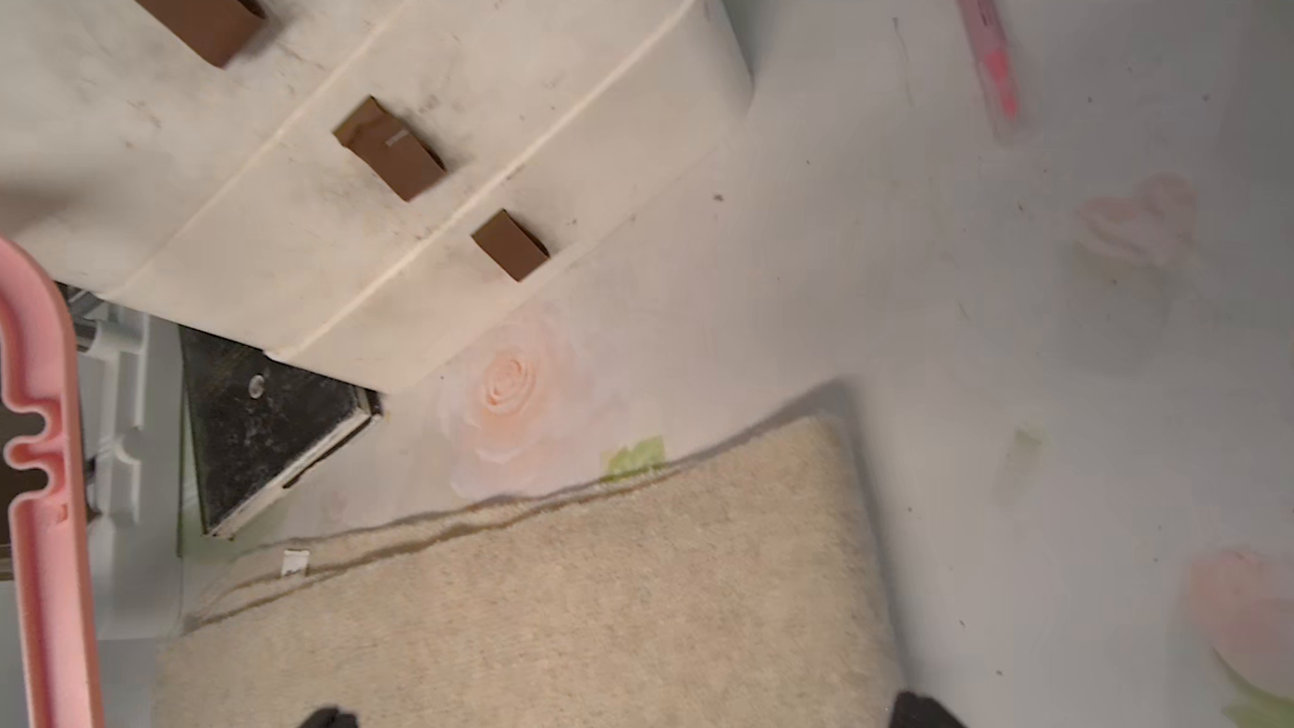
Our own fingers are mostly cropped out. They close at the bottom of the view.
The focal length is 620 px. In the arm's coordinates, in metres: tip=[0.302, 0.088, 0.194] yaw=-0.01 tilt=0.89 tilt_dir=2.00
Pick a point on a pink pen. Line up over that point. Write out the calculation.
Pink pen: at (991, 52)
Where the gripper would land: (815, 650)
Error right in the picture ≈ 0.094 m
Error up in the picture ≈ 0.231 m
Picture right, in the arm's axes = (cos(yaw), sin(yaw)) = (cos(-0.01), sin(-0.01)) = (1.000, -0.010)
Picture up, in the arm's axes = (-sin(yaw), cos(yaw)) = (0.010, 1.000)
Move = error right · picture right + error up · picture up = 0.094 · (1.000, -0.010) + 0.231 · (0.010, 1.000) = (0.096, 0.230) m
Goal = tip + move = (0.302, 0.088) + (0.096, 0.230) = (0.398, 0.318) m
Distance to move = √(0.096² + 0.230²) = 0.249 m
Already lined up (within 0.02 m)? 0.249 ≥ 0.02, so no
